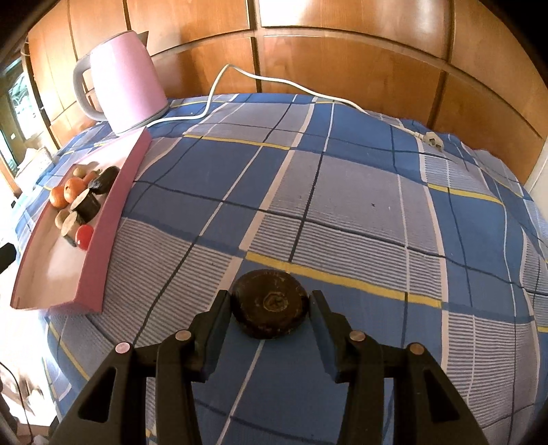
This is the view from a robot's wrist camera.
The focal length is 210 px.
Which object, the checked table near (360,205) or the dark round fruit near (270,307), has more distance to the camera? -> the checked table
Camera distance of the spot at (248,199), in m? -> 0.190 meters
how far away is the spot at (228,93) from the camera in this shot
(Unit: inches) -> 16.0 inches
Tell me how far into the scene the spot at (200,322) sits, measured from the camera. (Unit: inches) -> 3.2 inches
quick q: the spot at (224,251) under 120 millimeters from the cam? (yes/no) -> no
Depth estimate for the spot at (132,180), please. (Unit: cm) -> 21.3 centimeters
